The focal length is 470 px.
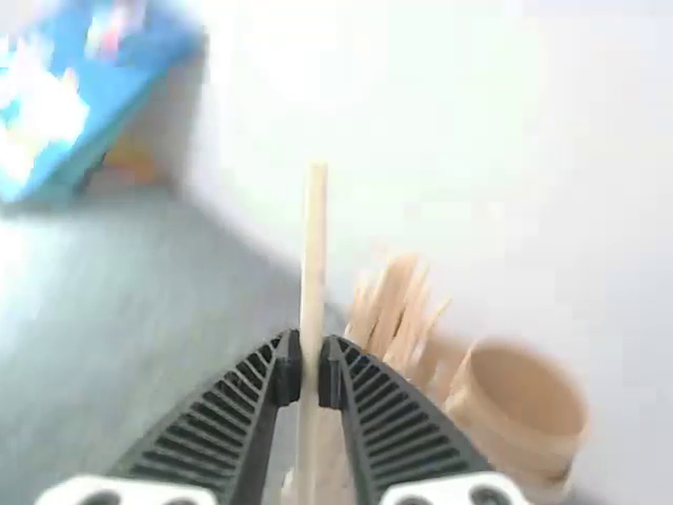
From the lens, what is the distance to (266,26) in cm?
49.3

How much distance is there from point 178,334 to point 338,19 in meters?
0.330

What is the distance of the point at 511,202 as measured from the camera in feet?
1.384

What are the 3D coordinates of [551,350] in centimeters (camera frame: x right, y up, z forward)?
(19.2, -9.2, 44.8)

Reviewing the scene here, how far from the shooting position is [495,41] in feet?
1.257

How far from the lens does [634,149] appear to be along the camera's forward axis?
359 millimetres

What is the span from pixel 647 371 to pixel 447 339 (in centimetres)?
21.3

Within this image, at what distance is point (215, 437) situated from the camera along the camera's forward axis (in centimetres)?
8.8

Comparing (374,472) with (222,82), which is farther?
(222,82)

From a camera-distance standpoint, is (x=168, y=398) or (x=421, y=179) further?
(x=421, y=179)

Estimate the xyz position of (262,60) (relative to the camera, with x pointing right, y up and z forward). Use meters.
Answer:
(-0.091, 0.207, 0.510)

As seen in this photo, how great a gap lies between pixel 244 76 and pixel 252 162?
0.316 feet

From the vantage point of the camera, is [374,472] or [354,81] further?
[354,81]

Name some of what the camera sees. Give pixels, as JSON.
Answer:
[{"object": "pale wooden chopstick", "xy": [310, 263]}]

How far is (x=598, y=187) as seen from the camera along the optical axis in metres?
0.381

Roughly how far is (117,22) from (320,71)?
0.825ft

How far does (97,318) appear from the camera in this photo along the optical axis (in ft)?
1.399

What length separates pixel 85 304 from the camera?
0.434 meters
